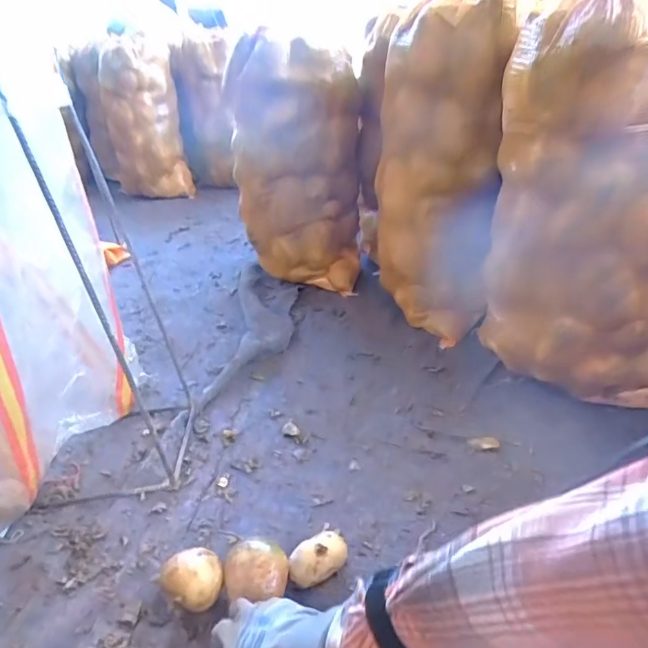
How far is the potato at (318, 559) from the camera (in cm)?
59.5
